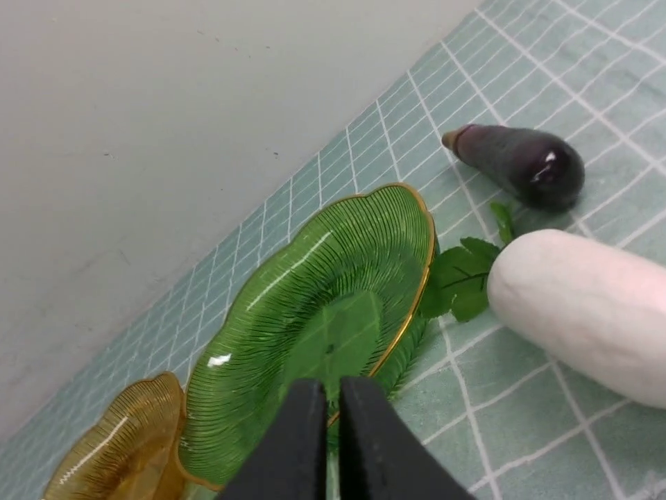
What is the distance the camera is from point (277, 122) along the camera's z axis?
812 mm

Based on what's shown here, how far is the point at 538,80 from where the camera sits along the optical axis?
0.514m

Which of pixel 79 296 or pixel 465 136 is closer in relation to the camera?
pixel 465 136

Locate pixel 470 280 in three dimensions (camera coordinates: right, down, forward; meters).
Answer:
(0.082, 0.018, 0.378)

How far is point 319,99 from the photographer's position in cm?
79.8

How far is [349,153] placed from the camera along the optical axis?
0.740 meters

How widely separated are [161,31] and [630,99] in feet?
1.739

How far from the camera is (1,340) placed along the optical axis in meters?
0.962

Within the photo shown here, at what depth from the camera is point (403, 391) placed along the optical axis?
378mm

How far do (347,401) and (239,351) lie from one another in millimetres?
438

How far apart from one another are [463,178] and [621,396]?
0.253 meters

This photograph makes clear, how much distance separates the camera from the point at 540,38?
56.3 cm

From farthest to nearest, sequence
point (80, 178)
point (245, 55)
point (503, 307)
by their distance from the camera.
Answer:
point (80, 178), point (245, 55), point (503, 307)

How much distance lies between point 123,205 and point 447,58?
1.526ft

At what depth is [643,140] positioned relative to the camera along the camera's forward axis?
0.372 meters

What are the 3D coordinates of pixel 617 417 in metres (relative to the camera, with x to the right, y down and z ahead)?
(0.119, 0.070, 0.268)

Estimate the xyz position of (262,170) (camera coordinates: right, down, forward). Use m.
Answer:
(-0.095, -0.107, 0.849)

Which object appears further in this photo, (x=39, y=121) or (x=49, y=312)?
(x=49, y=312)

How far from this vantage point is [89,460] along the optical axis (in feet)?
1.990

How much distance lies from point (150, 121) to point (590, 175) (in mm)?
574

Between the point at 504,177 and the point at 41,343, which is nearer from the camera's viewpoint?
the point at 504,177

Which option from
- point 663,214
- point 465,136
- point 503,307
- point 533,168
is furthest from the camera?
point 465,136

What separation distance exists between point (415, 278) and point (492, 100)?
0.655ft
